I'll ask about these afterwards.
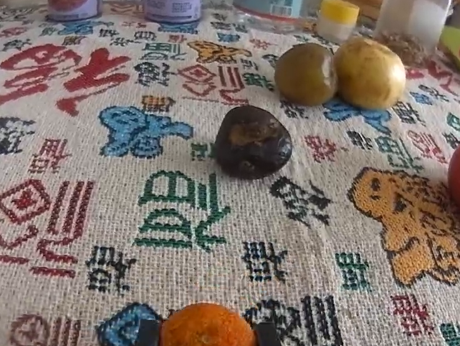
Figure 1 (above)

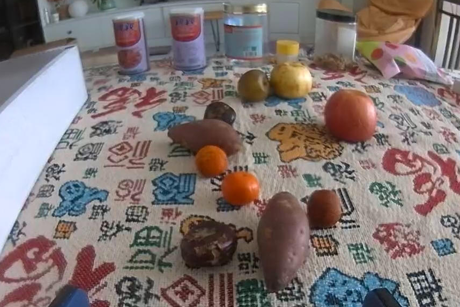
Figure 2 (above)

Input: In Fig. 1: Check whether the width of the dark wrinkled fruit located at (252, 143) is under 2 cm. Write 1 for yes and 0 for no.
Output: 0
